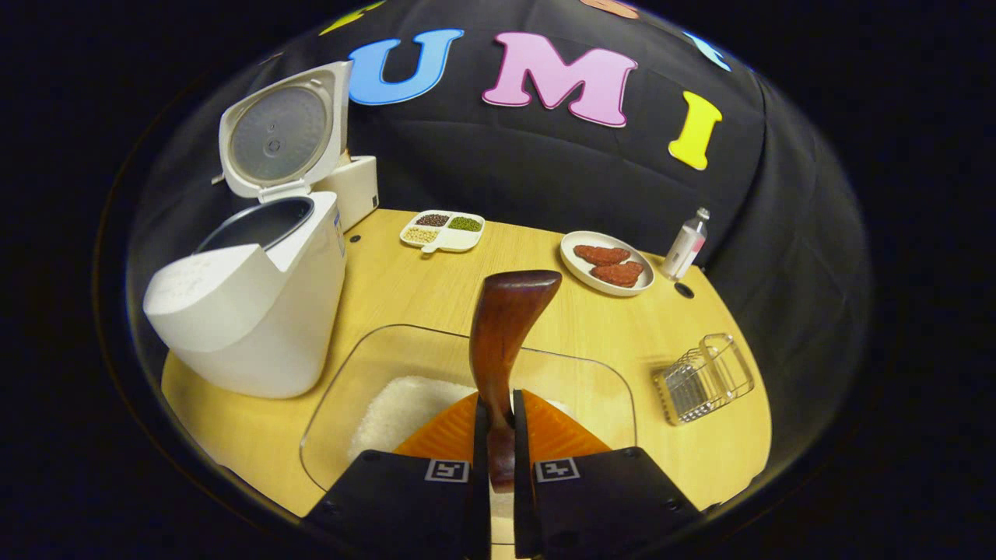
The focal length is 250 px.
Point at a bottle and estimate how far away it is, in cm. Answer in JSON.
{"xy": [685, 246], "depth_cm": 40.7}
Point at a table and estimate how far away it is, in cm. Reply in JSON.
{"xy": [405, 288], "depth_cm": 35.0}
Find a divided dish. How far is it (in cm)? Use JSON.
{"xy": [441, 231], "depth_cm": 47.0}
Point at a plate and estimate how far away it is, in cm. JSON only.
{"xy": [607, 264], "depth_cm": 45.0}
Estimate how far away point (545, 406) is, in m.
0.119
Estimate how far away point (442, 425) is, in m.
0.098
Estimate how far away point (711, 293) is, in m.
0.442
